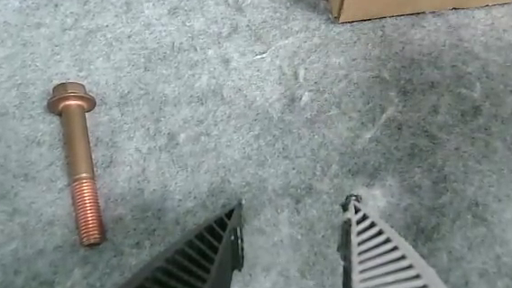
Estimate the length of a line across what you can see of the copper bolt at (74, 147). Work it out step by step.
Physical size ≈ 7.3 cm
Edge pixels: (70, 82), (81, 244)
Size in the image = √((81 - 70)² + (244 - 82)²) = 162 px
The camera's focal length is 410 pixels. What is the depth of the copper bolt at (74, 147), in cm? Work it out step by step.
Depth = focal length × physical size / size in the image = 410 × 7.3 / 162 = 18.5 cm
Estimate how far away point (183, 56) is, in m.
0.209
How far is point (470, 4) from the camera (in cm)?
22.5
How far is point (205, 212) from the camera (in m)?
0.175
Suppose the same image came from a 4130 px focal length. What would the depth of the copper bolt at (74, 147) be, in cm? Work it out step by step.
Depth = focal length × physical size / size in the image = 4130 × 7.3 / 162 = 186.1 cm
